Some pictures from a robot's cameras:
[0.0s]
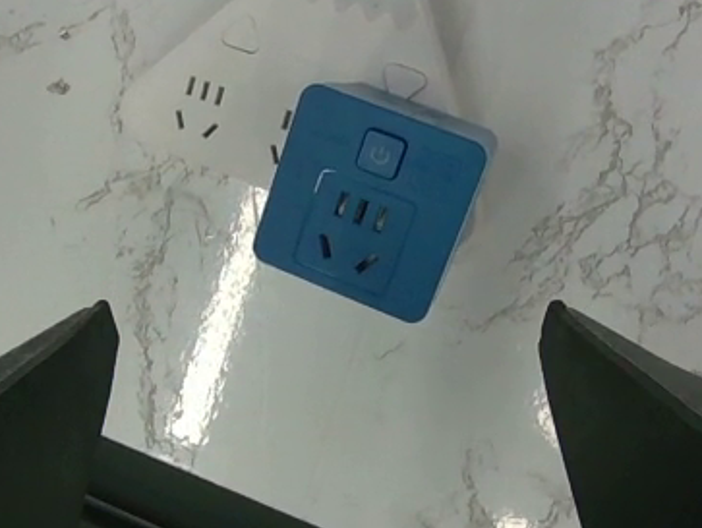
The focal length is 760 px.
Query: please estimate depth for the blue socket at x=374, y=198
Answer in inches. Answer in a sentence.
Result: Measured from the camera, the blue socket at x=374, y=198 is 8.9 inches away.
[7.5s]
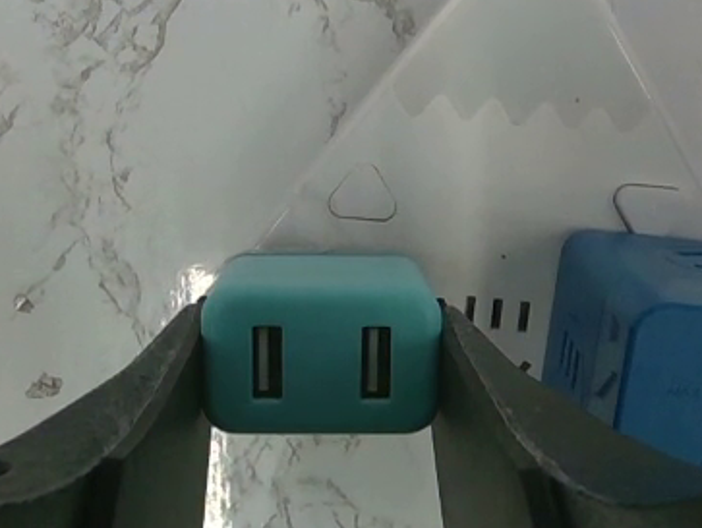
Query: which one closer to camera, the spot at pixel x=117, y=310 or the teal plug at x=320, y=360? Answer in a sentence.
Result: Between the spot at pixel x=117, y=310 and the teal plug at x=320, y=360, the one that comes first in depth is the teal plug at x=320, y=360.
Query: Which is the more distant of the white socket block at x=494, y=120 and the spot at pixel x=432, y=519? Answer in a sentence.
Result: Ranking the white socket block at x=494, y=120 and the spot at pixel x=432, y=519 by depth, the farther comes out as the spot at pixel x=432, y=519.
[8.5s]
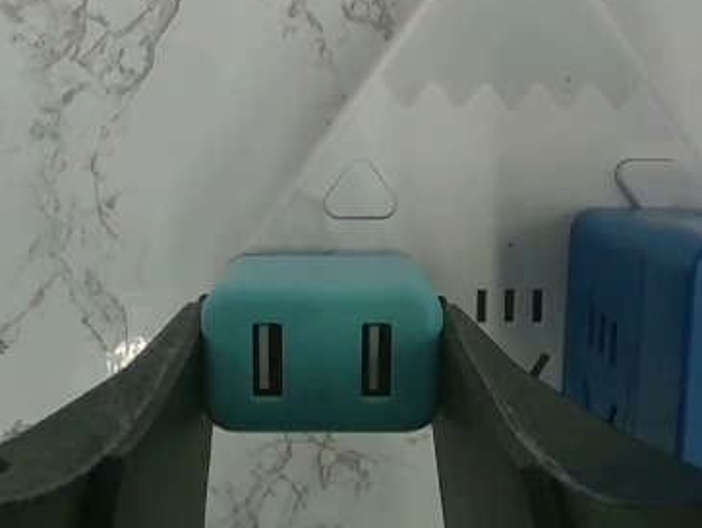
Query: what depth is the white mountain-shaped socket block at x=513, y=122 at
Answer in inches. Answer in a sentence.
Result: The estimated depth of the white mountain-shaped socket block at x=513, y=122 from the camera is 6.8 inches.
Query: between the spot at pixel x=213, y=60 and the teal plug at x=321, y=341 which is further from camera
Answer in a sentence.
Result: In this photo, of the spot at pixel x=213, y=60 and the teal plug at x=321, y=341, the more distant one is the spot at pixel x=213, y=60.
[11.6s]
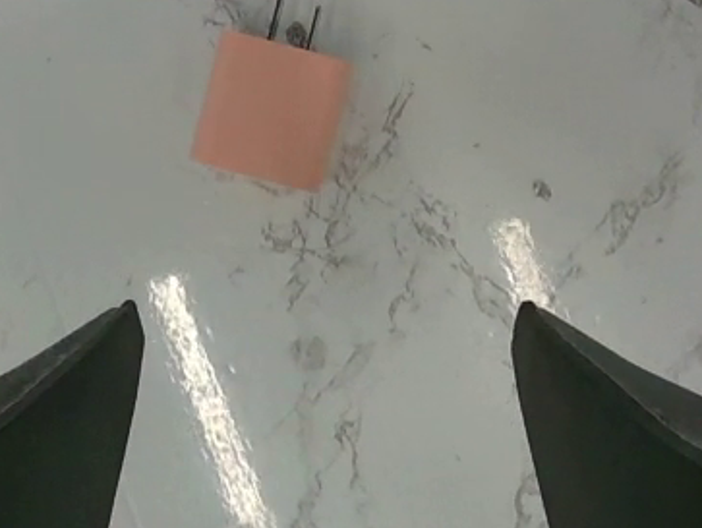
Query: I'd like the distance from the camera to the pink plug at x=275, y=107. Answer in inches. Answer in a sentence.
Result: By my estimate, the pink plug at x=275, y=107 is 8.9 inches from the camera.
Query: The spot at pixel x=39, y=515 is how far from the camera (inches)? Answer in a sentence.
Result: The z-distance from the camera to the spot at pixel x=39, y=515 is 3.9 inches.
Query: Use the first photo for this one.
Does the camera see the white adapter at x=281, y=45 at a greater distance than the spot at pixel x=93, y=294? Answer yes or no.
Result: No
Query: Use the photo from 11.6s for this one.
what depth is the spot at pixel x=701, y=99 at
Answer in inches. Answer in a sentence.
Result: The spot at pixel x=701, y=99 has a depth from the camera of 9.7 inches.
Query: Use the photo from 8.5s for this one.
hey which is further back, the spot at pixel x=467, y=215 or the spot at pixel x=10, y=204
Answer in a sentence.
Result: Seen from the camera, of the spot at pixel x=467, y=215 and the spot at pixel x=10, y=204 the further one is the spot at pixel x=10, y=204.
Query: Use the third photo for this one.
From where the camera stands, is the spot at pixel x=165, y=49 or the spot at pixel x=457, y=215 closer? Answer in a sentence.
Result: For the spot at pixel x=165, y=49 versus the spot at pixel x=457, y=215, closer to the camera is the spot at pixel x=457, y=215.
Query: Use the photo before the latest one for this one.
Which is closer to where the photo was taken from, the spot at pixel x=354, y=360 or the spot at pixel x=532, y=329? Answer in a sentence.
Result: Of the spot at pixel x=532, y=329 and the spot at pixel x=354, y=360, the one nearer the lens is the spot at pixel x=354, y=360.
